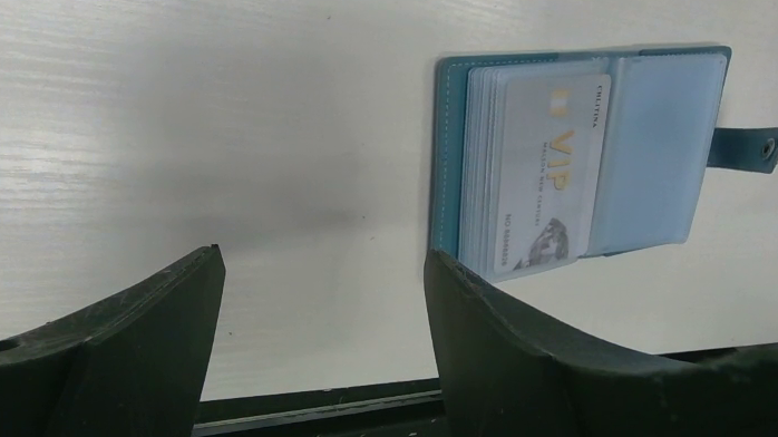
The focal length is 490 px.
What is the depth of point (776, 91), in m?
0.26
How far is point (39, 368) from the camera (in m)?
0.06
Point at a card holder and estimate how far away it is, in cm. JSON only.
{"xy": [662, 142], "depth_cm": 22.8}
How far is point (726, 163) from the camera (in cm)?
23.9
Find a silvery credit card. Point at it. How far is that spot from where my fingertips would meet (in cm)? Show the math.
Where the fingertips would meet: at (324, 256), depth ≈ 14.9 cm
Silvery credit card: at (554, 105), depth ≈ 20.2 cm
Forward = object depth − fingertip depth = 20.2 − 14.9 = 5.3 cm
Right of the fingertips ≈ 9.5 cm
Down from the fingertips ≈ -5.8 cm
Total distance = √(forward² + right² + down²) = √(5.3² + 9.5² + (-5.8)²) = 12.3 cm
